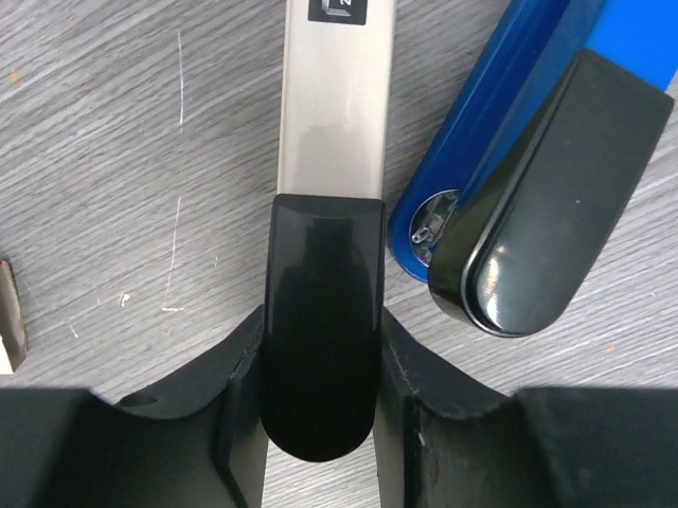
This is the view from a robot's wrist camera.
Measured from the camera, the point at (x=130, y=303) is 6.7 in away.
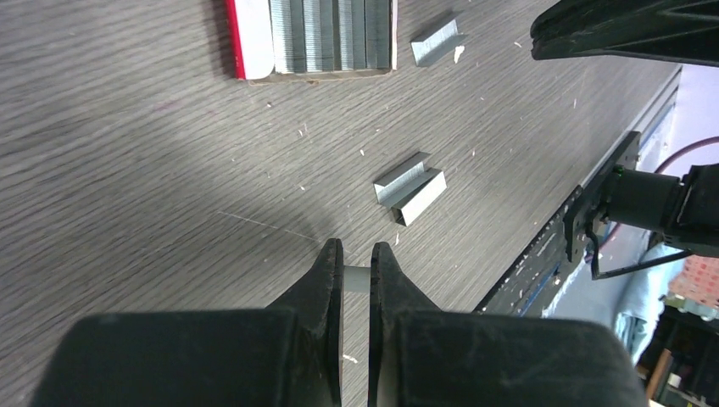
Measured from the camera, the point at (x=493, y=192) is 10.3 in away.
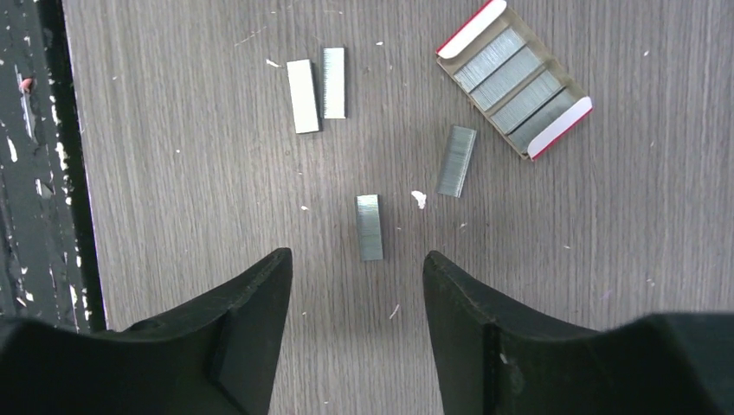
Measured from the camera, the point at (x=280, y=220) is 8.2 in away.
